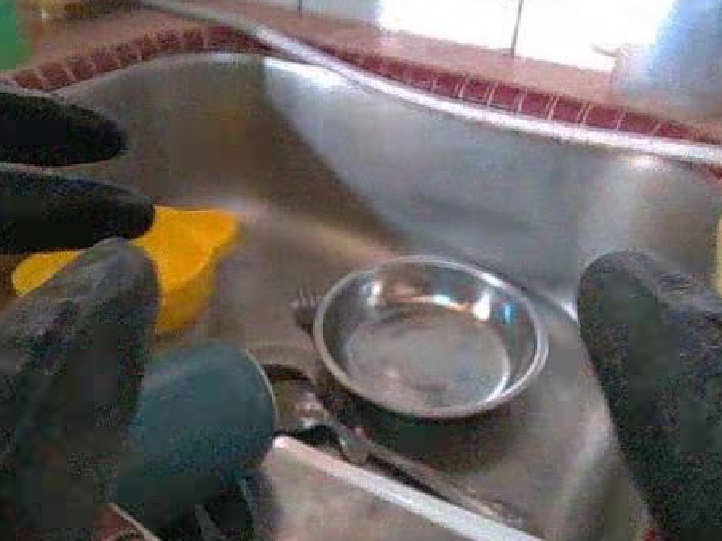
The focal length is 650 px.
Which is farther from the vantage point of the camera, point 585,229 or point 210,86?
point 210,86

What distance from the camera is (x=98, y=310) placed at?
74 mm

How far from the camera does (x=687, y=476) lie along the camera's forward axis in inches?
2.88

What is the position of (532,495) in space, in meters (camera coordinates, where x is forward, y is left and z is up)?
(0.338, -0.087, -0.114)

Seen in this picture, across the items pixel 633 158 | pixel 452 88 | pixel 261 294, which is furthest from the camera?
pixel 261 294

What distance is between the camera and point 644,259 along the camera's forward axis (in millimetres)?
91

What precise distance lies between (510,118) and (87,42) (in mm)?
308

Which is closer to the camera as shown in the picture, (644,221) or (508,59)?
(644,221)

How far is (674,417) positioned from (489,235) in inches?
14.13

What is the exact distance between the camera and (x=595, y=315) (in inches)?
3.80

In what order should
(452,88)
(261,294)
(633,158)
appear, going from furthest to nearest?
(261,294) > (452,88) > (633,158)

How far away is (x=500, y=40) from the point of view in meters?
0.45

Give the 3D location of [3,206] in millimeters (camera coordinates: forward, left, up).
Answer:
(174, 101, 18)

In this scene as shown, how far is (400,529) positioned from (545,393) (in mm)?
124

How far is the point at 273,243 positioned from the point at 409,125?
14.5 cm

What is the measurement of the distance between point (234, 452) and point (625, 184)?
0.25 metres

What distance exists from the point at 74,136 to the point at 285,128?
0.27 metres

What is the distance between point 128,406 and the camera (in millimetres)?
85

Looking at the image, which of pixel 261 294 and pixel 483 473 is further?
pixel 261 294

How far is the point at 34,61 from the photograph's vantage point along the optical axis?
1.351 feet

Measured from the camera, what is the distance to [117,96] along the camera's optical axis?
0.44m

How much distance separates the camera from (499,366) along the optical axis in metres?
0.40

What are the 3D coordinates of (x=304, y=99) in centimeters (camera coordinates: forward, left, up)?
(45.6, 4.1, 12.3)
